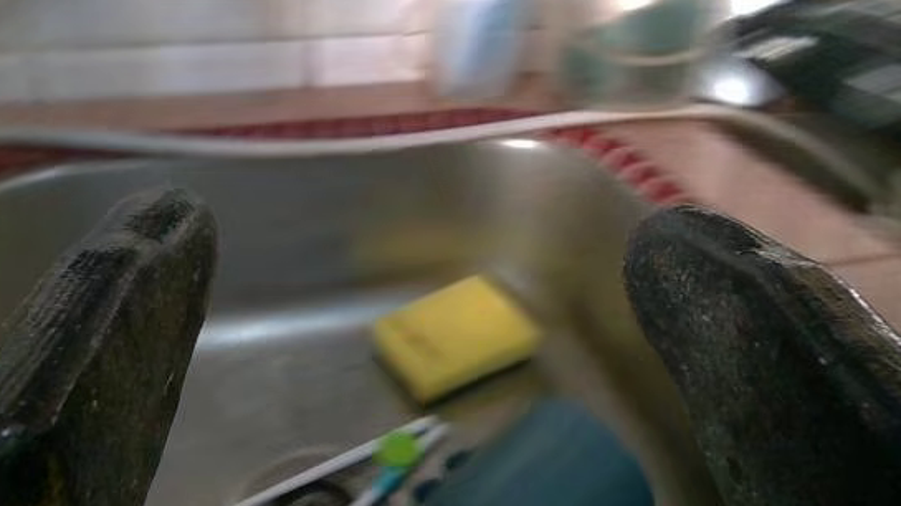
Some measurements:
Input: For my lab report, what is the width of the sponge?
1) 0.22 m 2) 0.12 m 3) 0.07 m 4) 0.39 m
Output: 3)
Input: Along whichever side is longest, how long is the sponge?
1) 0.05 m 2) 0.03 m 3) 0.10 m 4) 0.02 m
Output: 3)
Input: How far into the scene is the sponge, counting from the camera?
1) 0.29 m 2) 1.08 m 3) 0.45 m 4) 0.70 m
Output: 3)
